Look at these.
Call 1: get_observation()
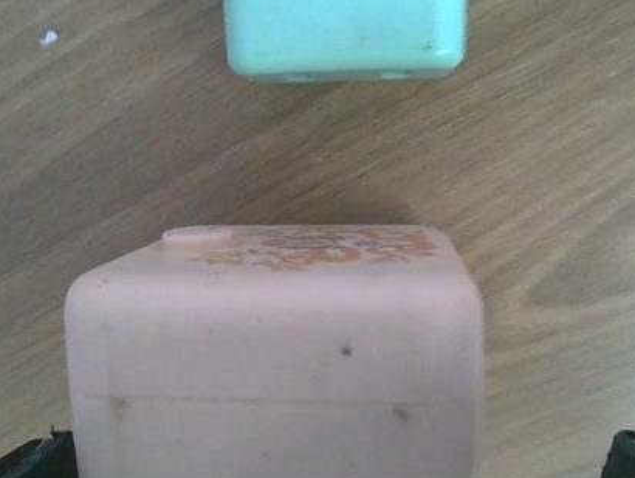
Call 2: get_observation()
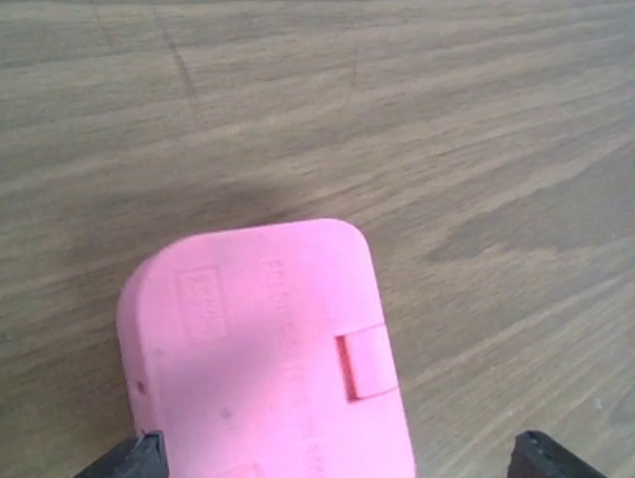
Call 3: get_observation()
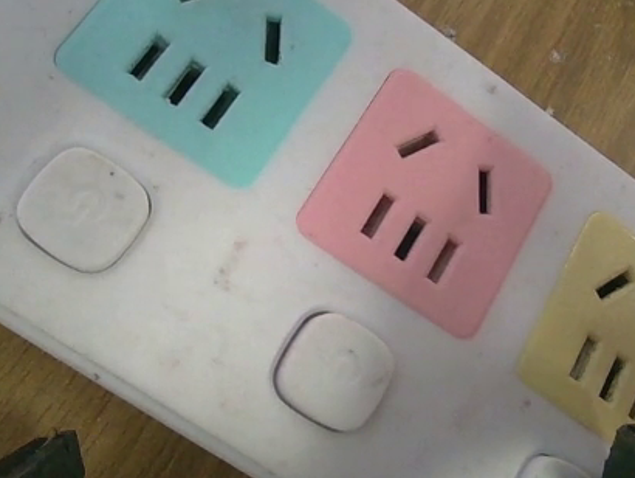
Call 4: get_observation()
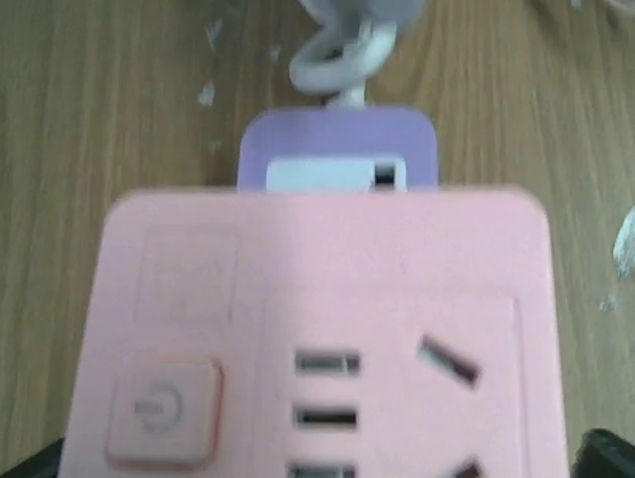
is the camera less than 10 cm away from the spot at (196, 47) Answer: No
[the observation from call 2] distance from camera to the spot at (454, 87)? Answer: 18.3 cm
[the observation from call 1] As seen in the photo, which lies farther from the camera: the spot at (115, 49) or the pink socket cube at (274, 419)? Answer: The spot at (115, 49)
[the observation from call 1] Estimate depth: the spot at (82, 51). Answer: 13.1 cm
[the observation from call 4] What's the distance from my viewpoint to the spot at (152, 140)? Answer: 19.3 cm
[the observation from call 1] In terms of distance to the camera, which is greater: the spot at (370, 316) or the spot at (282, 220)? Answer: The spot at (282, 220)
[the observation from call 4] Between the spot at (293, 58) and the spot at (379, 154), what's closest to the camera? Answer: The spot at (379, 154)
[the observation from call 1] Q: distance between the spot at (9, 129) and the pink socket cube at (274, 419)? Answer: 9.8 cm
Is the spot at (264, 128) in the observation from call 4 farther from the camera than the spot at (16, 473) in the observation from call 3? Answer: Yes
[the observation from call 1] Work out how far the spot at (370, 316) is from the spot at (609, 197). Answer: 7.5 cm
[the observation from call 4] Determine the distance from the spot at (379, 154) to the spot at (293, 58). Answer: 6.3 cm
